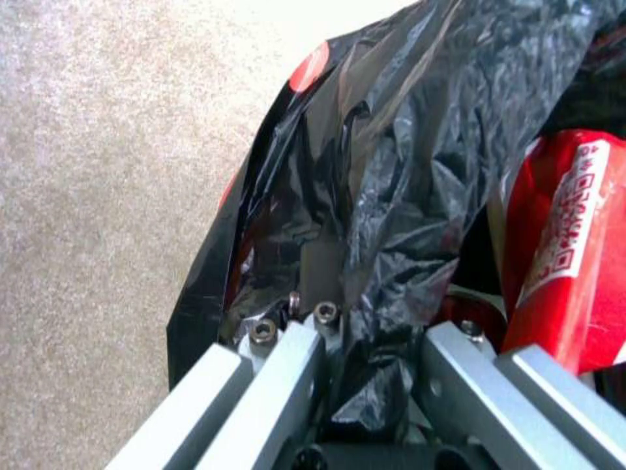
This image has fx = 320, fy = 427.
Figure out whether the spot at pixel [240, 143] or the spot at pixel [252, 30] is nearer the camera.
The spot at pixel [240, 143] is the nearer one.
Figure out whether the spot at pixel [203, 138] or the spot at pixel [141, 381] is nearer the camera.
The spot at pixel [141, 381] is the nearer one.
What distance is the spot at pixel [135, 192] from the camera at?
It's 36.5 centimetres away.
